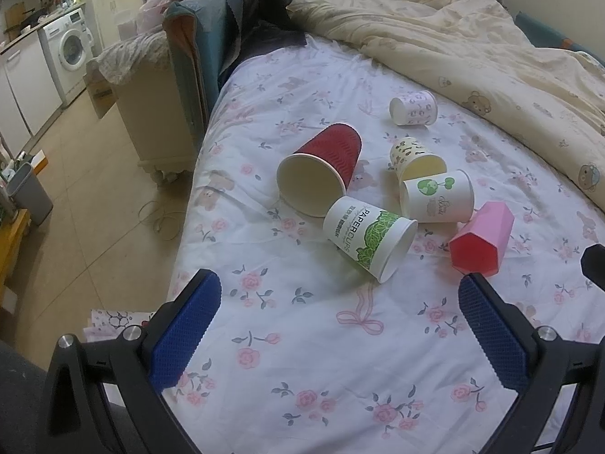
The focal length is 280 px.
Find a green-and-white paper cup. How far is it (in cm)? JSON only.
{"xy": [373, 236], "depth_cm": 25.6}
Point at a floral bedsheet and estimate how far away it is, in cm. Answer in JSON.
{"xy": [315, 361], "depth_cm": 21.5}
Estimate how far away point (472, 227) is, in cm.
28.3
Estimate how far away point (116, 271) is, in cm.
69.1
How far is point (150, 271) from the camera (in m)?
0.720
